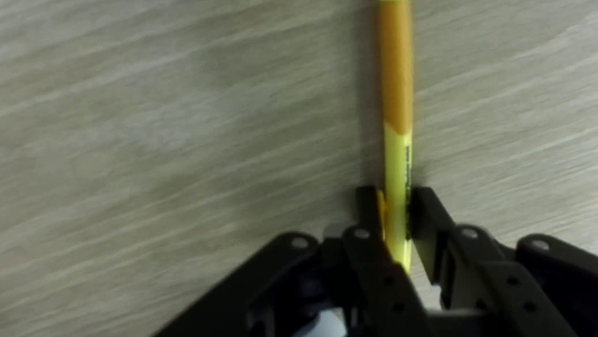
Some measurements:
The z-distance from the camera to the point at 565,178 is 167mm.
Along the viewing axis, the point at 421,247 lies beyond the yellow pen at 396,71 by 22mm.
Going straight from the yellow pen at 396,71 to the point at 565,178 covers 89mm.
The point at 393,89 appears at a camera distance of 142mm.
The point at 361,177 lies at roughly 161mm from the camera.
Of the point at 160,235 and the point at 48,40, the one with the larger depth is the point at 160,235.
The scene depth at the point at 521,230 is 177mm.
